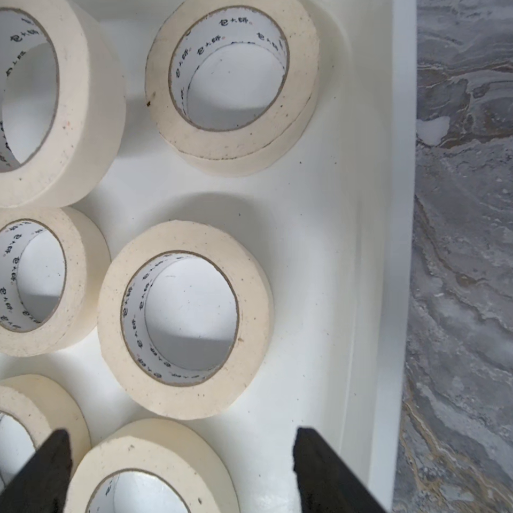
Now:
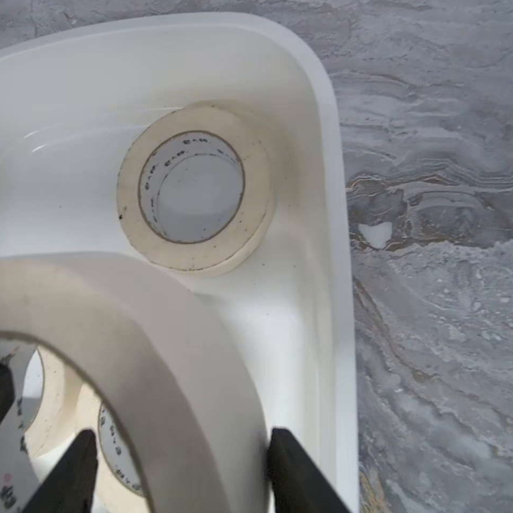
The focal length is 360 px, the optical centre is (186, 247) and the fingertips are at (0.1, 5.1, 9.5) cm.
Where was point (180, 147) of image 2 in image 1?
[216, 30]
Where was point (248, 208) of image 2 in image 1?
[291, 91]
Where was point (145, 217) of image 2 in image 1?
[175, 104]
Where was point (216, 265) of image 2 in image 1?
[252, 154]
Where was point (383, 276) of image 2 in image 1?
[434, 176]
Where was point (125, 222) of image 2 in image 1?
[153, 109]
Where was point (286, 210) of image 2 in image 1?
[332, 101]
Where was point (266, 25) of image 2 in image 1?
out of view
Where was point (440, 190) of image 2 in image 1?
[511, 79]
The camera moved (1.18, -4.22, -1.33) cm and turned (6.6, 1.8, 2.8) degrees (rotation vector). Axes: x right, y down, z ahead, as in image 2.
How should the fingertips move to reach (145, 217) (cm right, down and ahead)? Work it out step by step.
Match in image 1: (175, 104)
Lens distortion: small, but non-square pixels can throw off triangulation
Depth by eye ≈ 27.3 cm
Right of the camera ≈ -3.1 cm
Down from the camera ≈ -2.1 cm
Offset = (right, down, depth) − fingertips = (-3.1, -2.1, 27.3) − (0.1, 5.1, 9.5) = (-3.2, -7.2, 17.8) cm
Between the fingers? no
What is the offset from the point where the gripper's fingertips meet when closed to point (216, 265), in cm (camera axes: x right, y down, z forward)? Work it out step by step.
Match in image 1: (252, 154)
Lens distortion: small, but non-square pixels can throw off triangulation
Depth by eye ≈ 24.7 cm
Right of the camera = (x − centre x) × depth / focal length = (216 − 186) × 24.7 / 360 = 2.1 cm
Down from the camera = (y − centre y) × depth / focal length = (265 − 247) × 24.7 / 360 = 1.2 cm
Offset = (right, down, depth) − fingertips = (2.1, 1.2, 24.7) − (0.1, 5.1, 9.5) = (2.0, -3.9, 15.2) cm
Between the fingers? no
